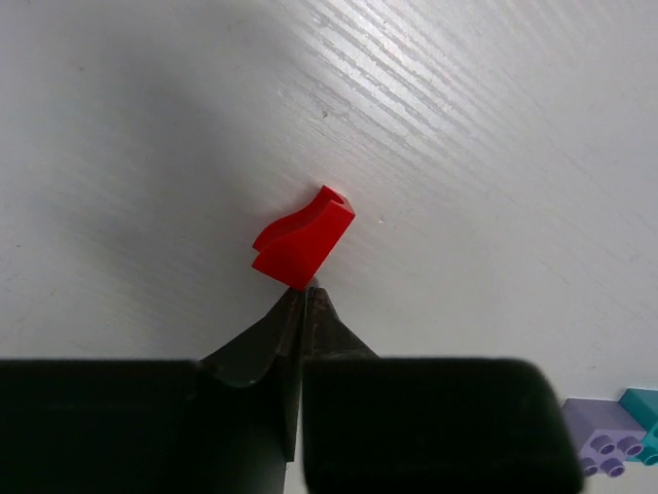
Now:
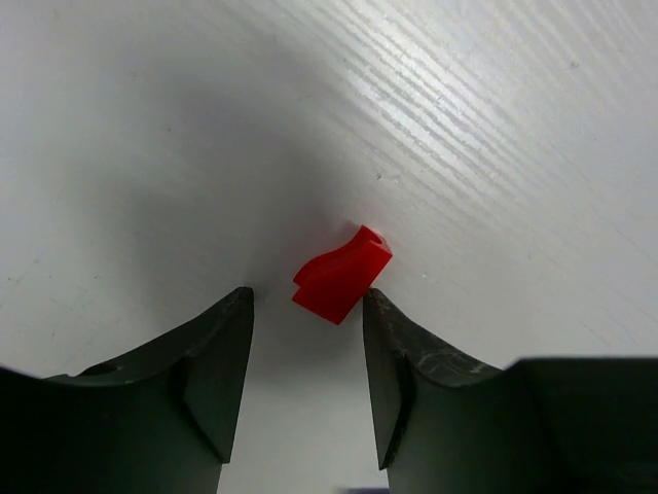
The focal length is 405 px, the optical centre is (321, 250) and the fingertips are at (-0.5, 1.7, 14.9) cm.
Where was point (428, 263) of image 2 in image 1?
[384, 208]
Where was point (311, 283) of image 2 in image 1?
[270, 248]
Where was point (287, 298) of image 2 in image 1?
[246, 263]
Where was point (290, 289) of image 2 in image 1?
[248, 253]
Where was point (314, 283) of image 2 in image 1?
[274, 248]
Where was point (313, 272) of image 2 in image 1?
[272, 236]
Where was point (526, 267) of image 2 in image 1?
[485, 206]
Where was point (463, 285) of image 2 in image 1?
[421, 229]
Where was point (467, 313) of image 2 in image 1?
[427, 258]
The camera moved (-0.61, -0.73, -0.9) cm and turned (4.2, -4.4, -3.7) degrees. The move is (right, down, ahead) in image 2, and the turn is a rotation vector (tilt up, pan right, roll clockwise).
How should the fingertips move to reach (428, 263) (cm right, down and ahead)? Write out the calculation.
In image 1: (384, 208)
Lens distortion: small
With the camera's turn undone = (384, 208) rotated by (-4.2, 4.4, 3.7) degrees = (418, 243)
Parallax in y = 243 − 263 = -20 px
Pixels from centre = 243 − 250 = -7 px
Depth = (focal length × move down − pixels from centre × move ahead) ÷ parallax = (405 × (-0.73) − (-7) × (-0.9)) ÷ (-20) = (-295.65 − 6.3) ÷ (-20) = -301.95 ÷ (-20) = 15.1 cm
Right of the camera = (x − centre x) × depth ÷ focal length = (428 − 321) × 15.1 ÷ 405 = 4.0 cm
Down from the camera = (y − centre y) × depth ÷ focal length = (263 − 250) × 15.1 ÷ 405 = 0.5 cm
From the fingertips = (right, down, depth) − fingertips = (4.0, 0.5, 15.1) − (-0.5, 1.7, 14.9) = (4.5, -1.2, 0.2) cm
Is that point where the fingertips would close? maybe
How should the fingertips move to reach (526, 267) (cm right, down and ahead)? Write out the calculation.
In image 1: (485, 206)
Lens distortion: small
With the camera's turn undone = (485, 206) rotated by (-4.2, 4.4, 3.7) degrees = (523, 247)
Parallax in y = 247 − 267 = -20 px
Pixels from centre = 247 − 250 = -3 px
Depth = (focal length × move down − pixels from centre × move ahead) ÷ parallax = (405 × (-0.73) − (-3) × (-0.9)) ÷ (-20) = (-295.65 − 2.7) ÷ (-20) = -298.35 ÷ (-20) = 14.9 cm
Right of the camera = (x − centre x) × depth ÷ focal length = (526 − 321) × 14.9 ÷ 405 = 7.5 cm
Down from the camera = (y − centre y) × depth ÷ focal length = (267 − 250) × 14.9 ÷ 405 = 0.6 cm
From the fingertips = (right, down, depth) − fingertips = (7.5, 0.6, 14.9) − (-0.5, 1.7, 14.9) = (8.0, -1.1, 0.0) cm
Is that point where the fingertips would close? no
